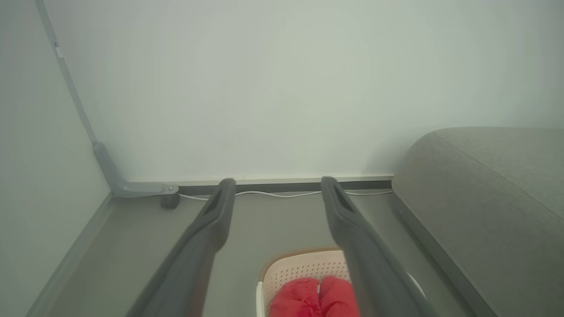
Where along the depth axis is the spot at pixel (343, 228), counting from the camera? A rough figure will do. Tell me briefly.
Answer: The distance from the camera to the spot at pixel (343, 228) is 8 cm.
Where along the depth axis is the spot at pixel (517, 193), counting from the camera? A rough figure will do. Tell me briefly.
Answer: The distance from the camera to the spot at pixel (517, 193) is 40 cm.
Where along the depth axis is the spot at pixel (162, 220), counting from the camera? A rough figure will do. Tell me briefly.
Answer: The distance from the camera to the spot at pixel (162, 220) is 70 cm.
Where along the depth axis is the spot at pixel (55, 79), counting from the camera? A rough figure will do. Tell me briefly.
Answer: The distance from the camera to the spot at pixel (55, 79) is 47 cm.
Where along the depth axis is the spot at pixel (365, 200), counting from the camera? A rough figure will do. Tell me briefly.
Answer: The distance from the camera to the spot at pixel (365, 200) is 86 cm.
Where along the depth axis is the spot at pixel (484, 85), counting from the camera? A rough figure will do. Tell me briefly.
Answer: The distance from the camera to the spot at pixel (484, 85) is 70 cm.
